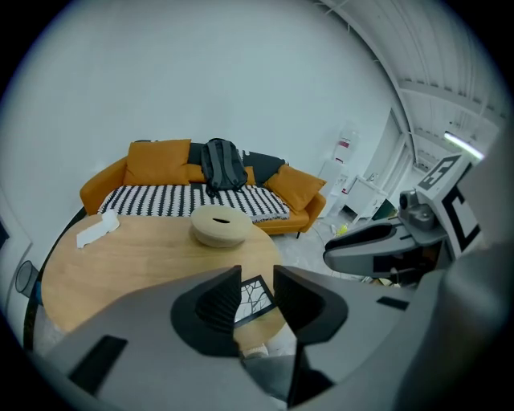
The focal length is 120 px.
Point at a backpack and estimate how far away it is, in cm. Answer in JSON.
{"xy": [222, 164], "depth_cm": 91.3}
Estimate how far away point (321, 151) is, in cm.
137.8
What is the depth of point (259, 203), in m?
0.894
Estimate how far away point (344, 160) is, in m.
1.318
